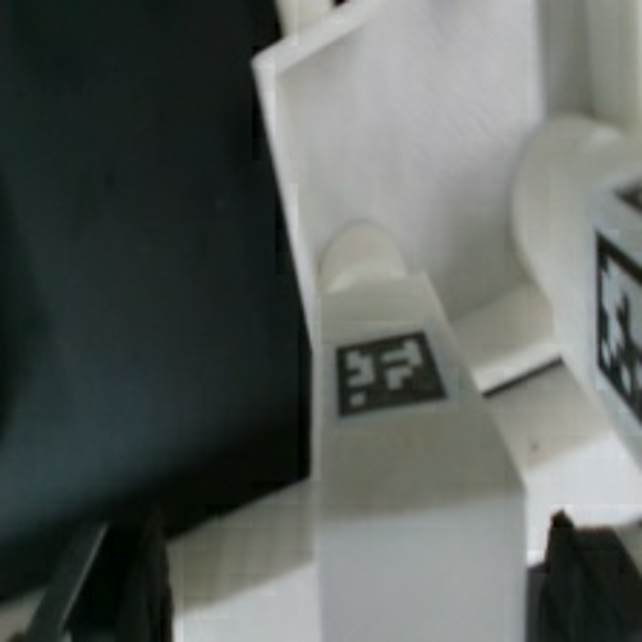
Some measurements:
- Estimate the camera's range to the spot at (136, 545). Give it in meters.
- 0.076 meters.
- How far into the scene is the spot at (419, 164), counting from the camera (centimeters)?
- 15.0 centimeters.
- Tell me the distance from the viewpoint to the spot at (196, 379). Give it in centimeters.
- 16.5 centimeters.
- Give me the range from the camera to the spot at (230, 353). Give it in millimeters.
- 163 millimeters.
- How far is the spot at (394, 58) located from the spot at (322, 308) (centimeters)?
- 5.7 centimeters.
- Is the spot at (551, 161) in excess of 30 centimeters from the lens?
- No.
